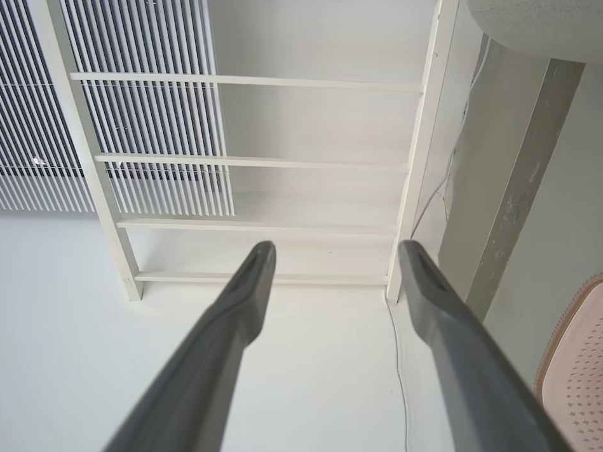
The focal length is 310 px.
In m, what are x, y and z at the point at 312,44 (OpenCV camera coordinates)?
(0.034, -0.518, 0.874)

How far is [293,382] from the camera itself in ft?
3.107

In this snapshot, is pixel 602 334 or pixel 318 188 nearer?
pixel 602 334

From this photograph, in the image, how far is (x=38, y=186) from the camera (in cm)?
107.4

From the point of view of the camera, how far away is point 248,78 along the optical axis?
2.323 ft

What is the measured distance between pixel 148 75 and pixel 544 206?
92.7cm

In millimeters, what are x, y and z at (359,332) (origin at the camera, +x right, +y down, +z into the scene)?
(188, 340, 978)

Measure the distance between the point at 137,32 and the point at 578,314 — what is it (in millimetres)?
980

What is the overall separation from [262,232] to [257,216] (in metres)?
0.061

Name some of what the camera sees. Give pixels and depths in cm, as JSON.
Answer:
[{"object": "white wall", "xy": [48, 329], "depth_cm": 102.4}]

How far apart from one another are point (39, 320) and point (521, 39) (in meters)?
1.392

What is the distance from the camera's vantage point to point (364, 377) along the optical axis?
3.102ft

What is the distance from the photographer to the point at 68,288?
1059 millimetres

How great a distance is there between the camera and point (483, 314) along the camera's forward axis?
0.822 meters

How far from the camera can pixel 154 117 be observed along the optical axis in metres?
0.811

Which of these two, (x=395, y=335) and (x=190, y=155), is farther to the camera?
(x=395, y=335)

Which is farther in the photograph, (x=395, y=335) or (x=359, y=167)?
(x=395, y=335)

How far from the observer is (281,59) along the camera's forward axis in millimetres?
899
